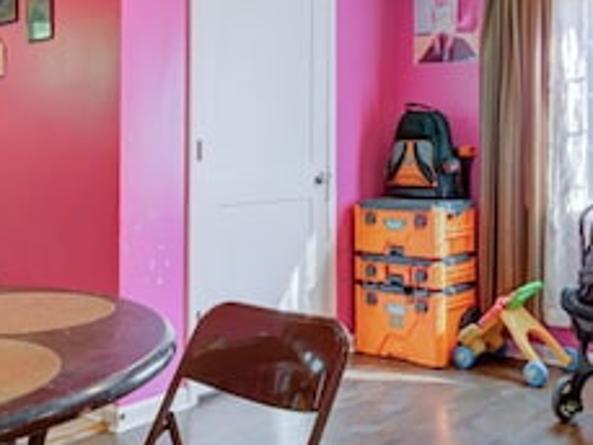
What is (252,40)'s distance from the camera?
3807 mm

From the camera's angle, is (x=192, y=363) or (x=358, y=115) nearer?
(x=192, y=363)

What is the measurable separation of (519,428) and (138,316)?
2.24 meters

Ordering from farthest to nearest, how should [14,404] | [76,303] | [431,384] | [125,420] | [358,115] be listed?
[358,115] → [431,384] → [125,420] → [76,303] → [14,404]

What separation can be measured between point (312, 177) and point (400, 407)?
4.45ft

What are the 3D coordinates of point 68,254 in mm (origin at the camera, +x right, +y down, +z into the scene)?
(-1012, 132, 3458)

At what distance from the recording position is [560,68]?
13.1 feet

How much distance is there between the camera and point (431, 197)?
4319mm

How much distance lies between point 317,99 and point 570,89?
137 cm

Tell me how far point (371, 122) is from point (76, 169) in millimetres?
1918

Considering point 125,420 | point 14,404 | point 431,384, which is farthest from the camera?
point 431,384

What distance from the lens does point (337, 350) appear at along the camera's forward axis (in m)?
1.50

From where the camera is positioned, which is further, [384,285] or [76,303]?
[384,285]

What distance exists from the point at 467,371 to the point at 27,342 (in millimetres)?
3159

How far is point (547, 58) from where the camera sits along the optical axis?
403 cm

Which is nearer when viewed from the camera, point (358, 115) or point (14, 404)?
point (14, 404)

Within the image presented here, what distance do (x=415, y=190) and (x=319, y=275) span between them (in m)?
0.75

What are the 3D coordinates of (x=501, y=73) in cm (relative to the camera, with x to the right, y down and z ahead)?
(115, -84, 419)

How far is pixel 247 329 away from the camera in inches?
66.9

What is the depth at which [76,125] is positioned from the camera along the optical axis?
3405 millimetres

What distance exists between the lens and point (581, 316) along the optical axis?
3.21 meters

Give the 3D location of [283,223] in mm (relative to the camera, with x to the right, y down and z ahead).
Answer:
(-64, -5, 4051)

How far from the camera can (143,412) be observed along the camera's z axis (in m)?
3.36
